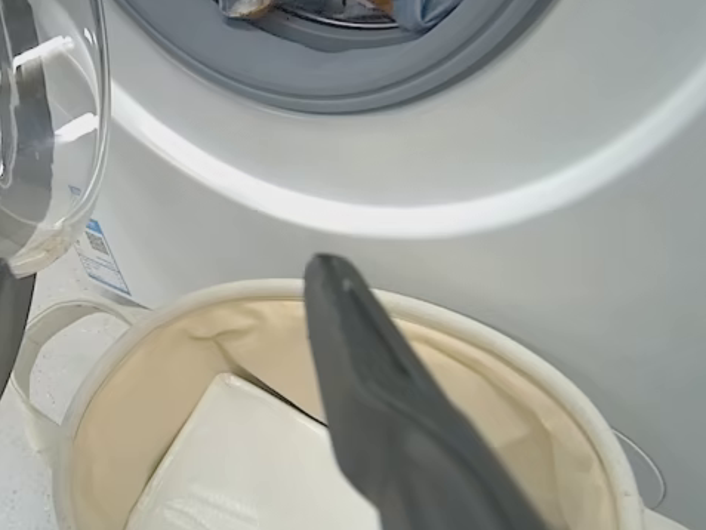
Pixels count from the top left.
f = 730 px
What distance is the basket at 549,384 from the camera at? About 42.6 centimeters
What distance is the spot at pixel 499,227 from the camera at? About 41.5 centimeters
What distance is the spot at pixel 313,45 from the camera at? About 47.5 centimeters
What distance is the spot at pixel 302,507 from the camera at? About 50.5 centimeters
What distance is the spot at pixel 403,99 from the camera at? About 41.5 centimeters
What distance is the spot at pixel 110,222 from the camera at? About 64.7 centimeters
